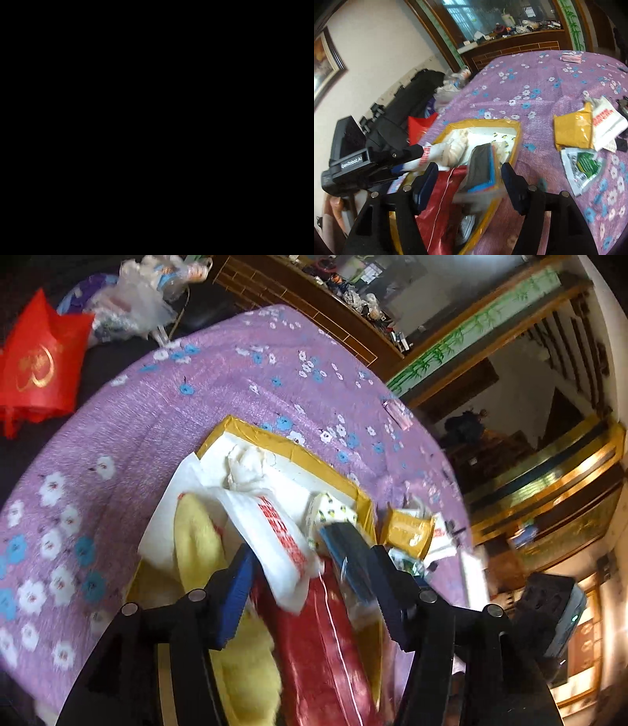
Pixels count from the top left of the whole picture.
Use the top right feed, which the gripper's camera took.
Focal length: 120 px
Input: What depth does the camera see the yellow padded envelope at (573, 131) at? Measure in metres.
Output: Roughly 0.121 metres from the viewpoint.
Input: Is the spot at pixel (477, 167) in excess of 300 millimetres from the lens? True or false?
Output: False.
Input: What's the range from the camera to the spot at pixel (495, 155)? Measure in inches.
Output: It's about 6.2 inches away.
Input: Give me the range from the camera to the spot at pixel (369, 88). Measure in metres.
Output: Estimated at 0.867 metres.
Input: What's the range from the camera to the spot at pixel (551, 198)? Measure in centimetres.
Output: Maybe 6.2 centimetres.
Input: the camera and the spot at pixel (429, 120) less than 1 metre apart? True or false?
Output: True.
